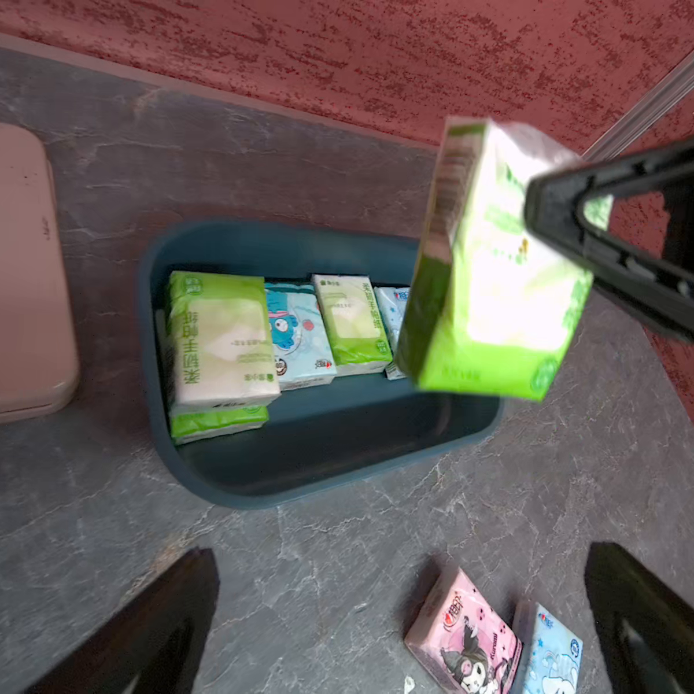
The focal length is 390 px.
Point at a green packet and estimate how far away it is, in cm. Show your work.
Pixel: (497, 292)
Edge pixels: (420, 245), (591, 282)
Size in the image = √((591 - 420)² + (282 - 245)²) = 175 px
True size ≈ 5.7 cm
Distance from the camera = focal length × true size / size in the image = 390 × 5.7 / 175 = 12.7 cm
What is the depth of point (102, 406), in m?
0.225
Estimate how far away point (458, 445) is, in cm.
26.8
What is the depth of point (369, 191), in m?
0.428
